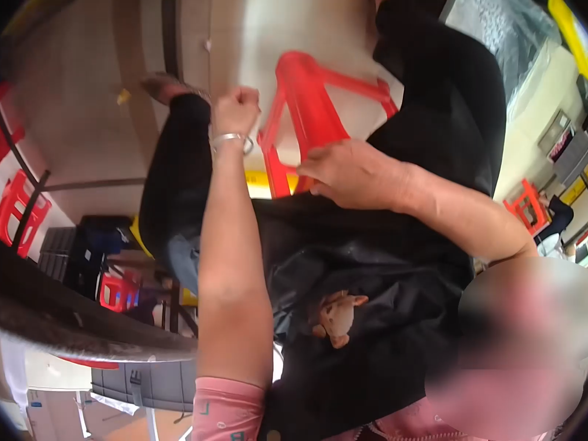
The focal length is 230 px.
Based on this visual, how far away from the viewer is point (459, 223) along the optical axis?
0.187m

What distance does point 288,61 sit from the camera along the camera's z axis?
52.0 centimetres

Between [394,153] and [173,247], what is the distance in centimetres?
30.1

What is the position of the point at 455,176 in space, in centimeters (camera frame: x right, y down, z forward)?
(17.1, -4.7, 19.2)

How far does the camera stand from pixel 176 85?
41.3 centimetres

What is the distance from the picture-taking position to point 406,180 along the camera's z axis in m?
0.197

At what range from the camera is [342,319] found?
8.24 inches

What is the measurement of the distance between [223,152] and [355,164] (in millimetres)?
174

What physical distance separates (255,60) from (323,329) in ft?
2.376

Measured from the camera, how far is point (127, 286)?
1.880 m

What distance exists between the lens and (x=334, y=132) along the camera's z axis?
40.5 centimetres

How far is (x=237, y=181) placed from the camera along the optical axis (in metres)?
0.281

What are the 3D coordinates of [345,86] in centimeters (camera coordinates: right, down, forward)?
(13.9, -36.3, 52.3)

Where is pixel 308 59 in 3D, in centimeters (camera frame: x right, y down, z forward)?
(3.8, -43.6, 49.9)

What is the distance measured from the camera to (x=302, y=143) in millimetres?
433
